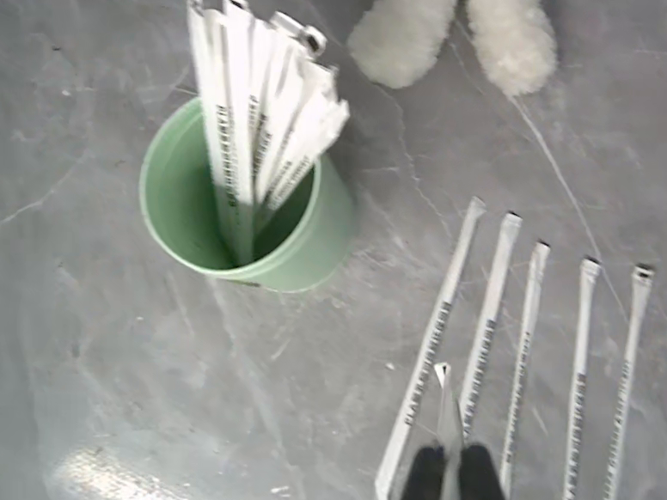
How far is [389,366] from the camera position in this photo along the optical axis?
0.478 m

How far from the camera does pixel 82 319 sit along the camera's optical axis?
522mm

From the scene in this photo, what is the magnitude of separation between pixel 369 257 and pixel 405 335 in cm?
6.6

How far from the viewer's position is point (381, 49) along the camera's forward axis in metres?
0.463

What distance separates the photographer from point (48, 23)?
0.569 metres

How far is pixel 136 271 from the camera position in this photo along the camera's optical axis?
521mm

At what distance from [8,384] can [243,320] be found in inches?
7.30

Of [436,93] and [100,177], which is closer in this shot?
[436,93]

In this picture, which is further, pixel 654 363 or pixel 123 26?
pixel 123 26

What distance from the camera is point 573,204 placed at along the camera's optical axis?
0.469 meters

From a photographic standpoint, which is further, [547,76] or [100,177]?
[100,177]

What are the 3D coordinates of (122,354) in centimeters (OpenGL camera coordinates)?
(-16.0, -7.1, -51.3)

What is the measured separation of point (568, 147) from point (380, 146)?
165 mm

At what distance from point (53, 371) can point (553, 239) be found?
16.24 inches

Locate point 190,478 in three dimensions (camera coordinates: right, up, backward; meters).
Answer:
(-0.101, -0.154, -0.492)

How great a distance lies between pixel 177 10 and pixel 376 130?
8.67 inches

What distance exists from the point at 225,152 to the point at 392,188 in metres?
0.164

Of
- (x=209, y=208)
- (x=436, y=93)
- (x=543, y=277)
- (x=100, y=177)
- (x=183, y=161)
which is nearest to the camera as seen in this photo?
(x=183, y=161)

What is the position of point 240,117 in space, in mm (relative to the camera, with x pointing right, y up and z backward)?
(-53, 76, -355)

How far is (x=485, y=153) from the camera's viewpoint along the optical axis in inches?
19.13

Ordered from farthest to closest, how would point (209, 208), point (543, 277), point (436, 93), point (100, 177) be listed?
point (100, 177), point (436, 93), point (543, 277), point (209, 208)

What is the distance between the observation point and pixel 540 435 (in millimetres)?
452

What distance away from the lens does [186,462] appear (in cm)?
49.3
